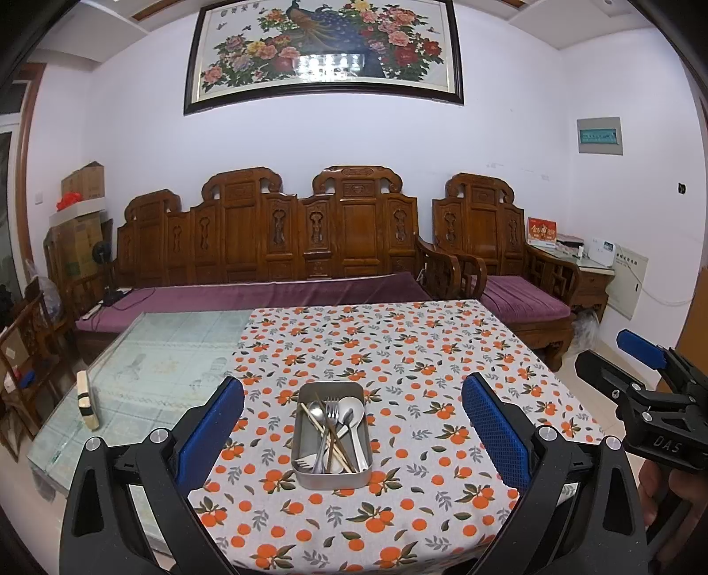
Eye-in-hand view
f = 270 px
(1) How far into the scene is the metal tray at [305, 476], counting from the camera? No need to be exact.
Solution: 33 cm.
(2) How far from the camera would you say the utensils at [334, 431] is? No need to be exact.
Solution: 44 cm.
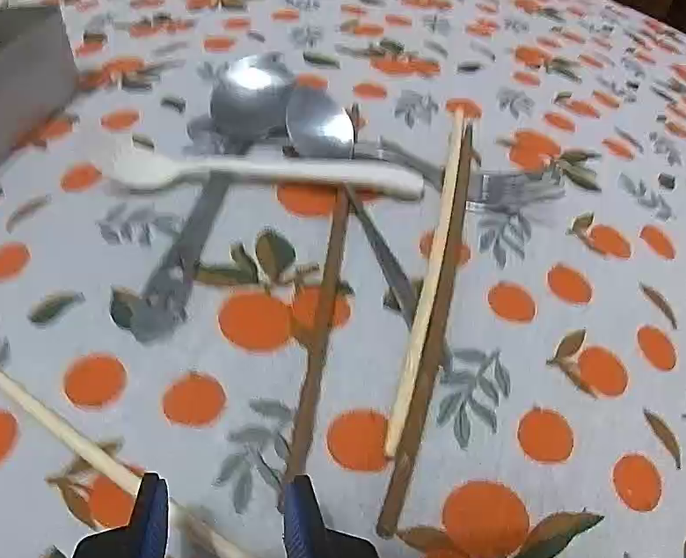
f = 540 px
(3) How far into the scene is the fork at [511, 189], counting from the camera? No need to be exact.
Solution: 24 cm.
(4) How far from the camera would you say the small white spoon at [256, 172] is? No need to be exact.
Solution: 23 cm.
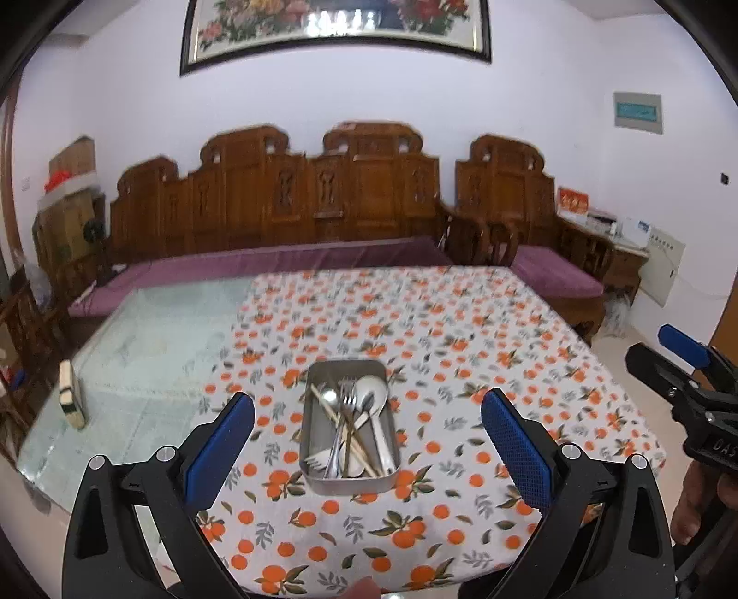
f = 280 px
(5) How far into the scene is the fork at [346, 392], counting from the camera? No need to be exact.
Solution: 43 cm.
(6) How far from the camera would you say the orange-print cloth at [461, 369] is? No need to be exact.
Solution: 50 cm.
